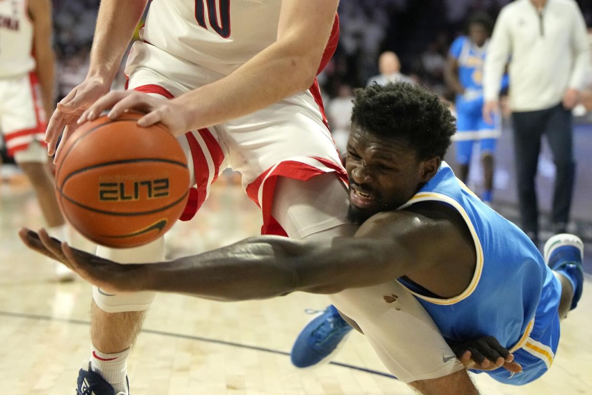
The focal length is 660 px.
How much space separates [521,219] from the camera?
5.60 metres

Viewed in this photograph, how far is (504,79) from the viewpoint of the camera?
8.49 meters

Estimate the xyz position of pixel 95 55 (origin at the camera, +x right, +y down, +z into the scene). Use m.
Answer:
(-0.63, -0.44, 2.05)

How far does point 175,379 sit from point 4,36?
3.05m

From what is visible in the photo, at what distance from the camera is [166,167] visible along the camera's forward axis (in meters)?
1.49

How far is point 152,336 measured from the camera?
3.28 metres

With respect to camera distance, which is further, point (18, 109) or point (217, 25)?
point (18, 109)

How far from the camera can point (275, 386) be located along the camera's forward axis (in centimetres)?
261

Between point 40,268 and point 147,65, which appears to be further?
point 40,268

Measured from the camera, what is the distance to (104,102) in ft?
4.77

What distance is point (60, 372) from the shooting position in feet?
8.86

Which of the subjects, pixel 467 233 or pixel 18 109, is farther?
pixel 18 109

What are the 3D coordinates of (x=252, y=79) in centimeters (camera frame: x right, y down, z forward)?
(-10, -28, 155)

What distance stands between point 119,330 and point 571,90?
173 inches

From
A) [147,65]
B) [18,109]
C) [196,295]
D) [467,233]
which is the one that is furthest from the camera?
[18,109]

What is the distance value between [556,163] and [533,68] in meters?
0.83

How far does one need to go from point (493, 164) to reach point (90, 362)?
19.8 ft

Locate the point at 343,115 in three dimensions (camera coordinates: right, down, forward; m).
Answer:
(0.95, -1.63, 12.98)

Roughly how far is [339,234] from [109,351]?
891mm

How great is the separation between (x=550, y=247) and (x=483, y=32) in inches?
222

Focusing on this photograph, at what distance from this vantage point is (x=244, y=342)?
3.18 metres

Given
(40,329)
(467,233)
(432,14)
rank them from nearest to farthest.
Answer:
(467,233) → (40,329) → (432,14)

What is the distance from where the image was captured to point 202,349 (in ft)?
10.0
